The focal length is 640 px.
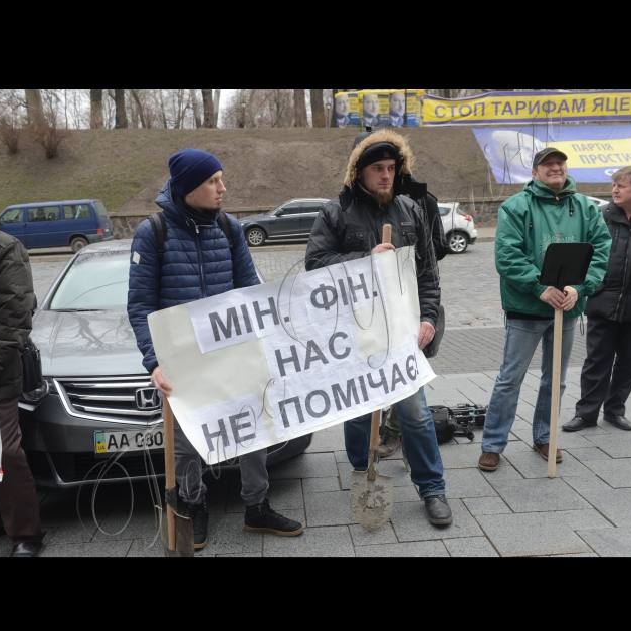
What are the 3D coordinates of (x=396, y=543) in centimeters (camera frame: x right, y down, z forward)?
(42, 117, 329)

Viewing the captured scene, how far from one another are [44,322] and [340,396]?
2.47 m

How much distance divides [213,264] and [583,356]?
5.44 metres

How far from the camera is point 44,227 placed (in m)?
21.9

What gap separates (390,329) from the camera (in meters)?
3.39

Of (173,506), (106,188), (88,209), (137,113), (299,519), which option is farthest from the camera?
(137,113)

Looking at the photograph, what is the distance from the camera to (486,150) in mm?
30960

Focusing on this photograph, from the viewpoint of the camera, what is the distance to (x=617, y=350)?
196 inches

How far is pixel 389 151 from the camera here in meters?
3.35

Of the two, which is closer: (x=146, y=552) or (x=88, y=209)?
(x=146, y=552)

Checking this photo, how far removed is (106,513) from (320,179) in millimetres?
28702

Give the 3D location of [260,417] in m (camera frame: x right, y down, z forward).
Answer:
(-0.27, 0.50, 3.13)

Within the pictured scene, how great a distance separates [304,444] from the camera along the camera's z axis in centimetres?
408

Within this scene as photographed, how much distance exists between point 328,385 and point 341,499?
992 millimetres

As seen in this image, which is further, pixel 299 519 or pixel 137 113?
pixel 137 113

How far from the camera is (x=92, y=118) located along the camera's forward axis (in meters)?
35.5

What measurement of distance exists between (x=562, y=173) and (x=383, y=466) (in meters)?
2.24

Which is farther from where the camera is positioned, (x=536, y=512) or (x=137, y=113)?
(x=137, y=113)

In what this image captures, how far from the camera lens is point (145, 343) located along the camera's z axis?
304cm

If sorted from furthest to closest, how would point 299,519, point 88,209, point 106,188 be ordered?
point 106,188, point 88,209, point 299,519

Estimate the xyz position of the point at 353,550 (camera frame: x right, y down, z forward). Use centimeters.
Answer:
(19, 119, 324)

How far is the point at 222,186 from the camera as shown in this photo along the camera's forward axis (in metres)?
3.22

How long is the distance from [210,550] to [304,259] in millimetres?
1582
